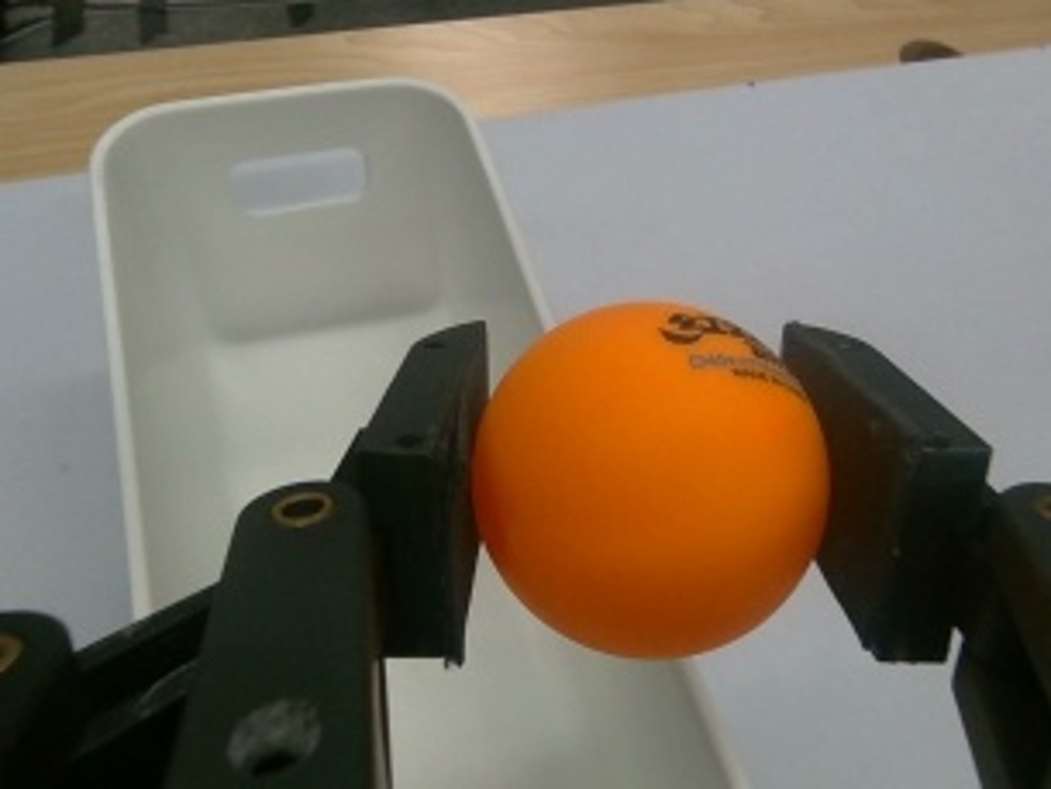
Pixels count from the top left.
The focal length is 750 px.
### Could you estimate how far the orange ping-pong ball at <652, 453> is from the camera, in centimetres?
7.8 centimetres

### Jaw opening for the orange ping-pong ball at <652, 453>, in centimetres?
4.1 centimetres

